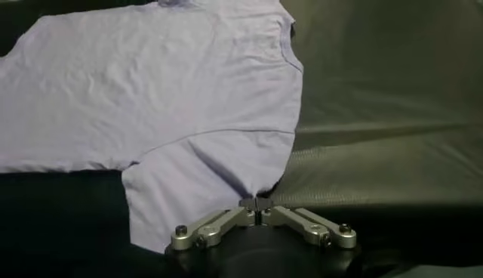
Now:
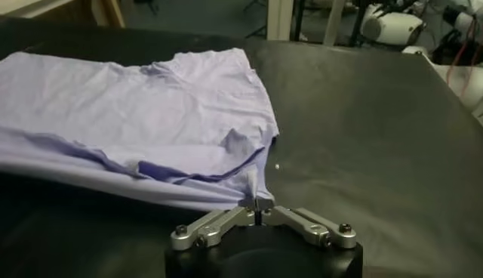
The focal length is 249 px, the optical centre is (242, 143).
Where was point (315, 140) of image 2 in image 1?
[328, 78]
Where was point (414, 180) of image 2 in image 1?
[427, 90]
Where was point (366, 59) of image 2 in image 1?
out of view
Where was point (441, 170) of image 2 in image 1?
[451, 76]
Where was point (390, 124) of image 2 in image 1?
[395, 49]
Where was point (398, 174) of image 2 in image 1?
[410, 89]
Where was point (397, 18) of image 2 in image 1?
out of view
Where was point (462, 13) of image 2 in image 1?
out of view
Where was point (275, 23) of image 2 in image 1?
out of view
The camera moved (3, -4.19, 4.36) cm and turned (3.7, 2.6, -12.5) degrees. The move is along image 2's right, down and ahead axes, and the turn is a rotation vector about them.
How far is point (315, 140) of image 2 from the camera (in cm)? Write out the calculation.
In image 1: (328, 78)
Lens distortion: small
Corrected for the turn = (328, 78) rotated by (-3.7, -2.6, 12.5) degrees = (325, 114)
Shift in y = 114 - 140 = -26 px
Pixels from centre = 114 - 143 = -29 px
Depth = (focal length * move down - pixels from centre * move ahead) / shift = (249 * (-4.19) - (-29) * 4.36) / (-26) = (-1043.31 - (-126.44)) / (-26) = -916.87 / (-26) = 35.3 cm
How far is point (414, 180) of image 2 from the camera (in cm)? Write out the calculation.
In image 1: (427, 90)
Lens distortion: small
Corrected for the turn = (427, 90) rotated by (-3.7, -2.6, 12.5) degrees = (414, 146)
Shift in y = 146 - 180 = -34 px
Pixels from centre = 146 - 143 = 3 px
Depth = (focal length * move down - pixels from centre * move ahead) / shift = (249 * (-4.19) - 3 * 4.36) / (-34) = (-1043.31 - 13.08) / (-34) = -1056.39 / (-34) = 31.1 cm
